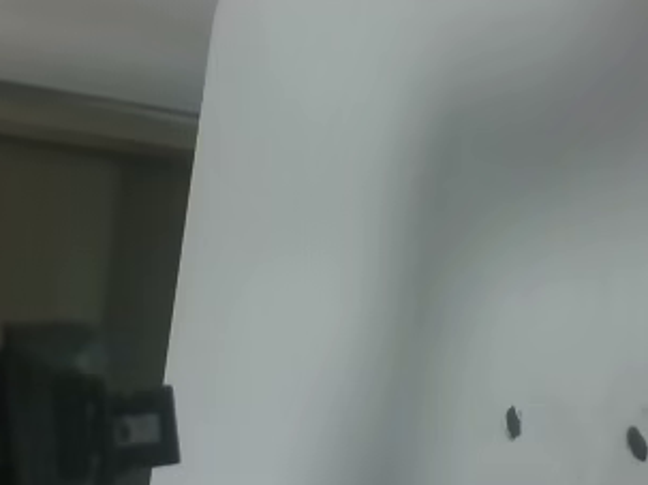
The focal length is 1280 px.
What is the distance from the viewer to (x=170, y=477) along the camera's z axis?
0.81m

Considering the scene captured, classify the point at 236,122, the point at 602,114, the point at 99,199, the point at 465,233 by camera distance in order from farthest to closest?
1. the point at 99,199
2. the point at 236,122
3. the point at 465,233
4. the point at 602,114

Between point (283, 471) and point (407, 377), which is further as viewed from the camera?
point (283, 471)

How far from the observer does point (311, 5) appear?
2.324ft

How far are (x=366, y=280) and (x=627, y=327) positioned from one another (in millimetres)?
196

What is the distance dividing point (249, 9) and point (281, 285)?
215mm

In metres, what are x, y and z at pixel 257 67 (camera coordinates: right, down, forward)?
(-0.040, -0.105, 0.775)

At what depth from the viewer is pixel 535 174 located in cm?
46.5

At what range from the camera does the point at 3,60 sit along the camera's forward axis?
0.99 metres

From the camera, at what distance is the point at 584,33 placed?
45.1 centimetres

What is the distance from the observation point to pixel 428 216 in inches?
21.15

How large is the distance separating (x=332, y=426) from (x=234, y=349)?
6.17 inches

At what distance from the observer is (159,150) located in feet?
3.54

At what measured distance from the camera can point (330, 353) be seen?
23.85 inches

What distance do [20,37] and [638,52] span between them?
0.61 metres

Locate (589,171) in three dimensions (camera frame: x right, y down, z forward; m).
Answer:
(0.088, -0.023, 0.434)

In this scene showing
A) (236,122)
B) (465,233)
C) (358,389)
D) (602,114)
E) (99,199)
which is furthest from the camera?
(99,199)

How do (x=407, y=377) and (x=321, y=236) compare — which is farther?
(x=321, y=236)

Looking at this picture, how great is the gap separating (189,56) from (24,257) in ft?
0.72

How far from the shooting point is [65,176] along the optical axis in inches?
41.38

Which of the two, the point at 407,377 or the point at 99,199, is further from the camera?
the point at 99,199

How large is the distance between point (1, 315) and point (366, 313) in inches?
20.34

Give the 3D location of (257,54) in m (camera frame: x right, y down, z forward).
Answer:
(-0.040, -0.113, 0.779)
